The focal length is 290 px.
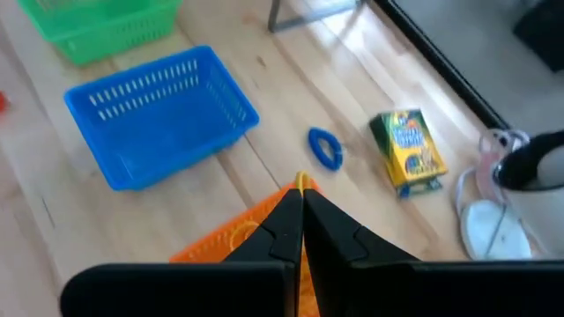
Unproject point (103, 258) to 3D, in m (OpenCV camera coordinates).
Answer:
(-0.167, 0.096, 0.270)

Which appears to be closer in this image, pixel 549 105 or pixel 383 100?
pixel 383 100

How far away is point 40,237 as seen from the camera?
264 mm

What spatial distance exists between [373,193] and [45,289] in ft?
1.161

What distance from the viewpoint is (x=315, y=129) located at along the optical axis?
0.373 metres

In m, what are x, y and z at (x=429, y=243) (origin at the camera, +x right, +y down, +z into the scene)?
(0.188, 0.108, 0.357)

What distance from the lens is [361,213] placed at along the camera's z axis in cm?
35.2

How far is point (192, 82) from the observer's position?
348mm

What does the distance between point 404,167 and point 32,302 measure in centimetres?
40.5

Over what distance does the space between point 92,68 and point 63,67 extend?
0.102ft

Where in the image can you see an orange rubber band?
[300,183]

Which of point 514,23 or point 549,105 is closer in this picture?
point 549,105

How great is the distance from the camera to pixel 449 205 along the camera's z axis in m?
0.387

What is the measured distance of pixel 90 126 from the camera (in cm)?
27.7

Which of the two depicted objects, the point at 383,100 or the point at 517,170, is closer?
the point at 517,170

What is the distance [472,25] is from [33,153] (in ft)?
8.657

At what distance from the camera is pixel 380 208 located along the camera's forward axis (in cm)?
36.1

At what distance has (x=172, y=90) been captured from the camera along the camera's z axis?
0.339m
